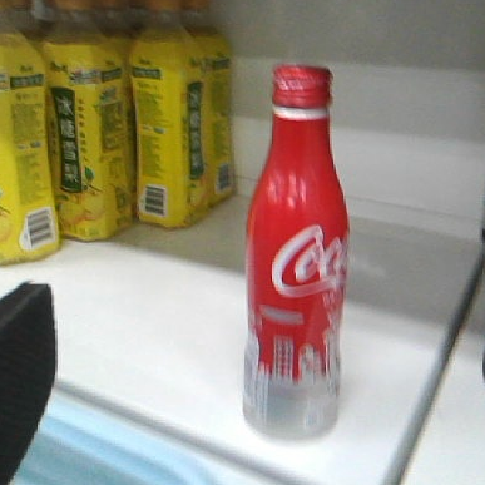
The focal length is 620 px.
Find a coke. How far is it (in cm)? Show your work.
Pixel: (296, 245)
Edges: (289, 437), (304, 65)
Size in the image = √((304 − 289)² + (437 − 65)²) = 372 px
Actual size ≈ 18.6 cm
Distance = focal length × actual size / size in the image = 620 × 18.6 / 372 = 31.0 cm
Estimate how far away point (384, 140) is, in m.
0.592
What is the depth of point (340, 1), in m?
0.576
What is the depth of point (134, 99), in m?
0.556
